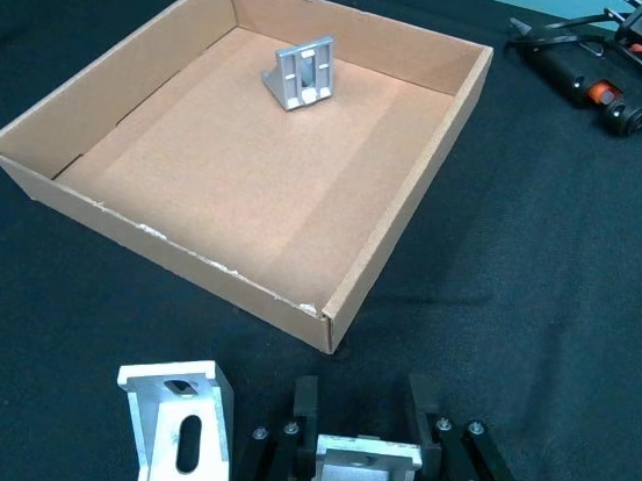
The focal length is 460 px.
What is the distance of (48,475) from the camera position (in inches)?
7.19

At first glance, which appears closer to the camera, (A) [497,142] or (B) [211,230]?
(B) [211,230]

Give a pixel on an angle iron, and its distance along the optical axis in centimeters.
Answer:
(365, 460), 14.2 centimeters

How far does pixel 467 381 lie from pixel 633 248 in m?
0.122

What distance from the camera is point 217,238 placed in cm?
24.3

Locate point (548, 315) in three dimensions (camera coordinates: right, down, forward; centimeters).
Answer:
(11.0, 3.6, 21.7)

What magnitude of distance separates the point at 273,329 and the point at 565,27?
0.302 meters

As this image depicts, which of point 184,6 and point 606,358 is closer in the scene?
point 606,358

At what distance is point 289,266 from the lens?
0.233 meters

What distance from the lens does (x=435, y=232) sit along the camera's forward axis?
245 millimetres

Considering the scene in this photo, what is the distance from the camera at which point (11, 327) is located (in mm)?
220

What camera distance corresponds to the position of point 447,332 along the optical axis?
213mm

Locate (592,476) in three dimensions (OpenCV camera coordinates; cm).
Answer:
(10.8, 9.4, 17.7)

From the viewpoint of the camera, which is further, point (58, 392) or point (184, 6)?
point (184, 6)

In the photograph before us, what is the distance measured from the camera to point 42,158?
0.258m

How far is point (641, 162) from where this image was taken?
27.1cm

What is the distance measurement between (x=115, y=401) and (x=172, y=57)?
22.7 centimetres

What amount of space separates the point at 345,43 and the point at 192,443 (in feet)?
0.873
